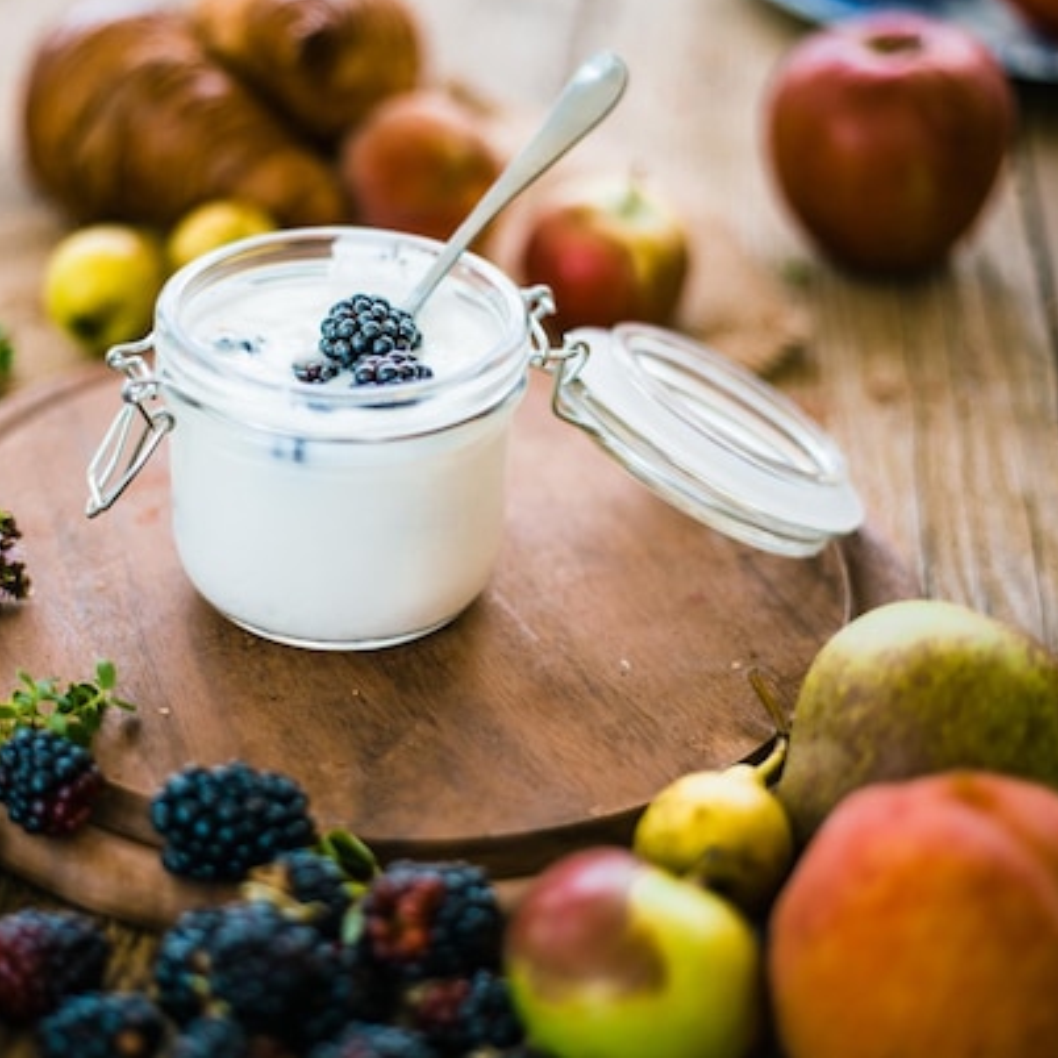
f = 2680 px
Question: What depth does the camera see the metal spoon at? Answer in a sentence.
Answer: It's about 644 mm away.

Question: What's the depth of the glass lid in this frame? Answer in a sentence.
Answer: Its depth is about 665 mm.

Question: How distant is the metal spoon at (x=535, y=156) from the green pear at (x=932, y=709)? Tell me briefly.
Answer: roughly 168 mm

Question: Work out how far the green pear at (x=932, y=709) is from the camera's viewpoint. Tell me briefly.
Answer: 568 mm.

